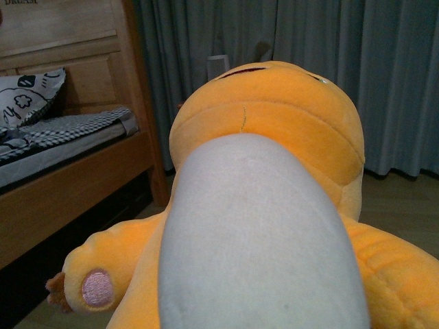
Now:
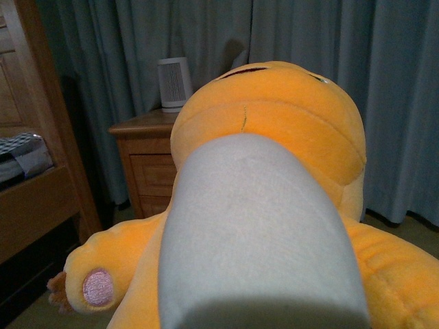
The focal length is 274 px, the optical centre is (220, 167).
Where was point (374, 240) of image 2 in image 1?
on the gripper
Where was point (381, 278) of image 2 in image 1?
on the gripper
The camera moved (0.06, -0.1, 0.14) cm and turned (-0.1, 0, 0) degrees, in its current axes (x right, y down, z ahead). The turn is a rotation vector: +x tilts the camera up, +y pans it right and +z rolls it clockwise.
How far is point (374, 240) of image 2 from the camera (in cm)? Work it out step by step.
Match in image 1: it moves with the camera, so can't triangulate
Depth ≈ 9.5 cm
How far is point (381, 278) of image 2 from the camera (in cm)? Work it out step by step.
Match in image 1: it moves with the camera, so can't triangulate
Depth ≈ 8.3 cm
